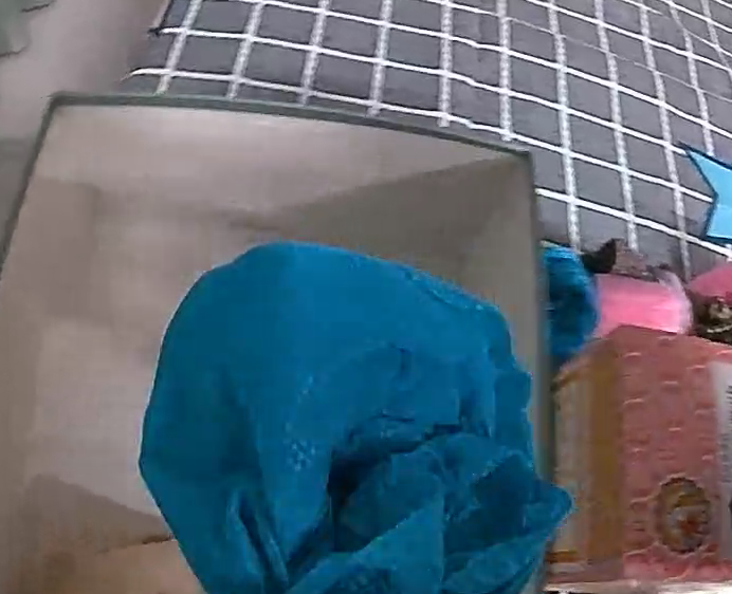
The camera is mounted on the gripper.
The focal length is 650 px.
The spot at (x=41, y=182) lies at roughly 23.8 cm from the camera.
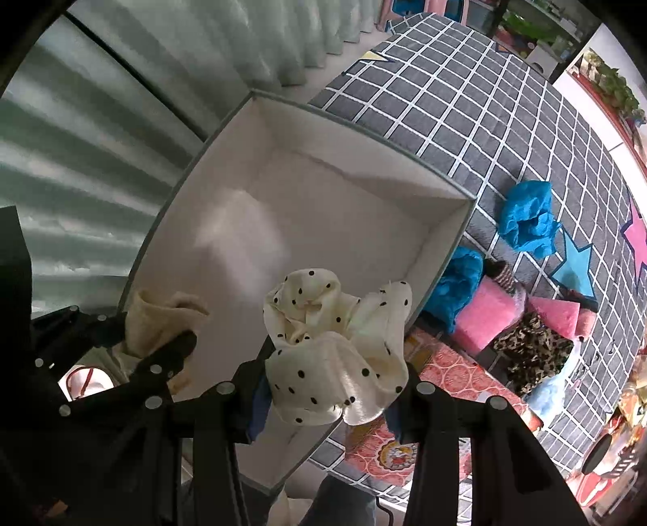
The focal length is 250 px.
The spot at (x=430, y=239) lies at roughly 22.6 cm from the camera.
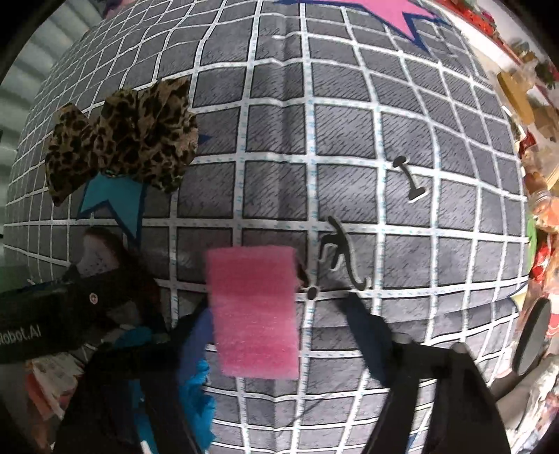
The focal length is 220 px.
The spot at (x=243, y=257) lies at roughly 11.1 cm from the camera.
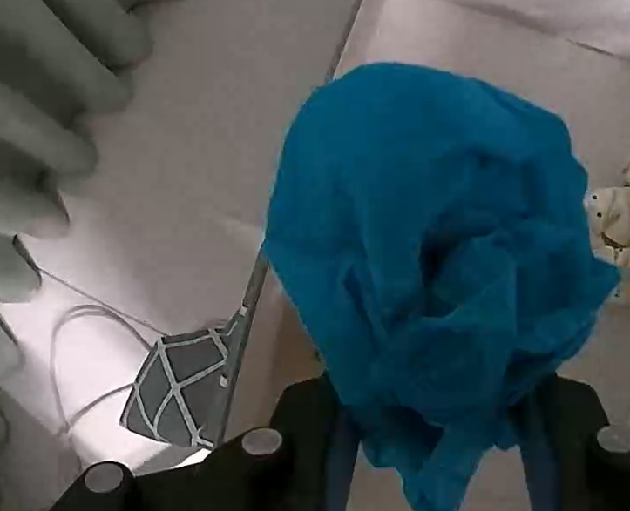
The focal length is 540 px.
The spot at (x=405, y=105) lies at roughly 7.0 cm from the camera.
